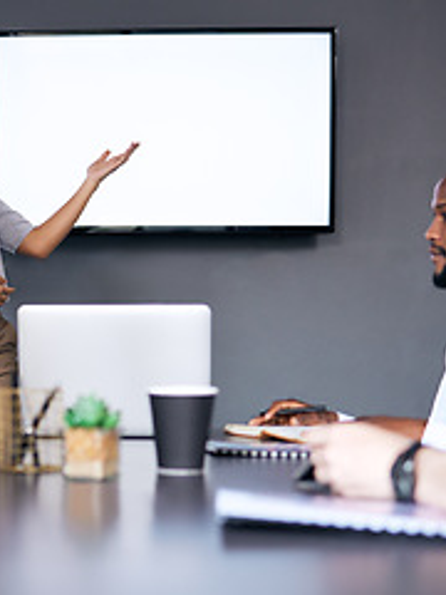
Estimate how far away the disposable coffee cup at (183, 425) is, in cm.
154.3
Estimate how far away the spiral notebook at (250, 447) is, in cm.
175.5
